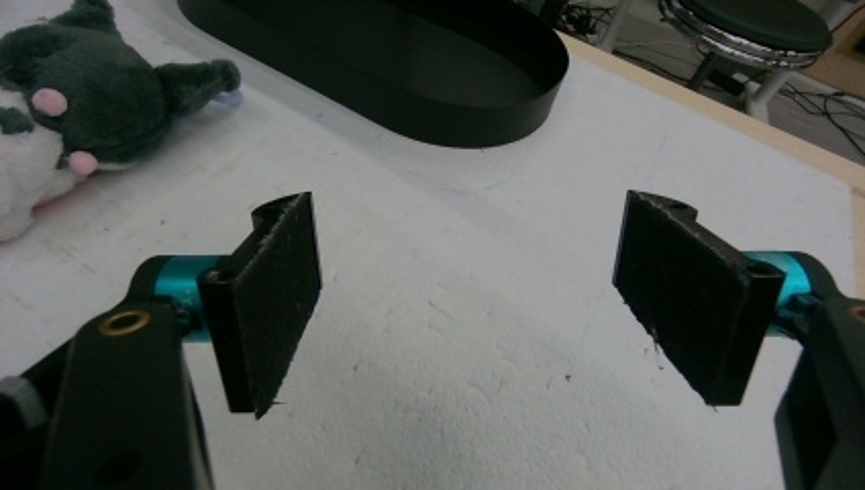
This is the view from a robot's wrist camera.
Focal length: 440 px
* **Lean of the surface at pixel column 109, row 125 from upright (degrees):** 17
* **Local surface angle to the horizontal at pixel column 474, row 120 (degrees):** 90
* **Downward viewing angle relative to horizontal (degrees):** 51
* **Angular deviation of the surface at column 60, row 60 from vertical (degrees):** 77
